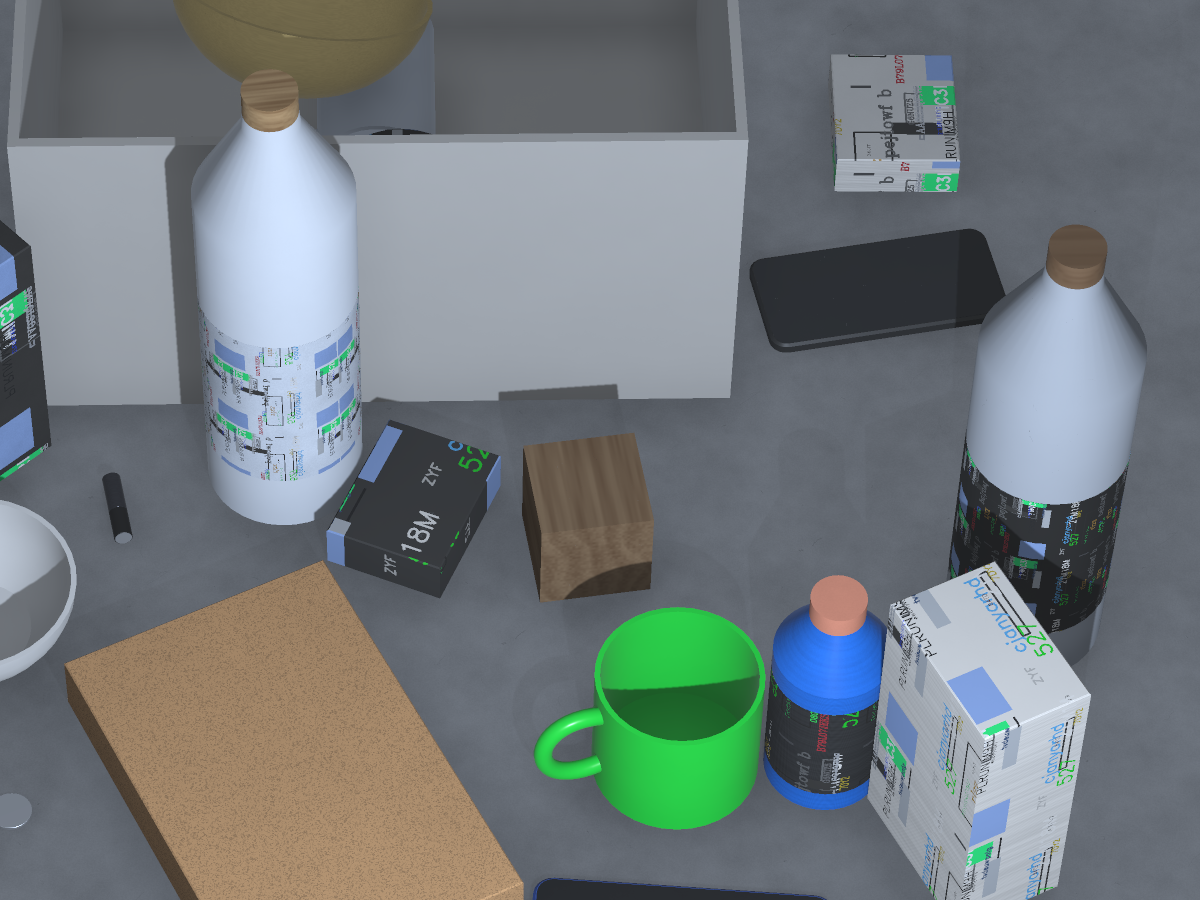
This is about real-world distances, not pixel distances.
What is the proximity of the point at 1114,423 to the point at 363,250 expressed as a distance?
443mm

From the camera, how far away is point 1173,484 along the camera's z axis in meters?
2.747

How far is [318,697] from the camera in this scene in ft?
8.508

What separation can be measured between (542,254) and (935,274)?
0.277 m

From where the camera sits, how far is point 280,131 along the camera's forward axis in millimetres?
2502

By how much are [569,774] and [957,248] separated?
0.454 m

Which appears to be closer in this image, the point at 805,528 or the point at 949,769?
the point at 949,769

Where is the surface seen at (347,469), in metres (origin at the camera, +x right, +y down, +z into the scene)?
(-0.142, 0.011, 2.705)

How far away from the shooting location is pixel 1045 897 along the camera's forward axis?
2.568 m

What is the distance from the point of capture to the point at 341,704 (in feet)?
8.500

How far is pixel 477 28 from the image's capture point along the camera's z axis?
2954mm

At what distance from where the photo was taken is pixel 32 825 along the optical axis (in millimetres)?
2581

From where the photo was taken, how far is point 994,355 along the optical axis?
8.166ft

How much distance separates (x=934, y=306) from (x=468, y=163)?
1.121ft

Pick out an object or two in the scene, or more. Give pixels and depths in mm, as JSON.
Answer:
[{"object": "box", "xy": [976, 740], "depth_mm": 2427}, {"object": "bottle", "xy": [278, 311], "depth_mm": 2569}]

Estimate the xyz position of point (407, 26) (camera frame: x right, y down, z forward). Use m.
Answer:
(-0.113, -0.249, 2.827)

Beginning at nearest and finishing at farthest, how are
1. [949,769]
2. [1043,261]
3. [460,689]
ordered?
[949,769]
[460,689]
[1043,261]

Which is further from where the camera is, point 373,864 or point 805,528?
point 805,528
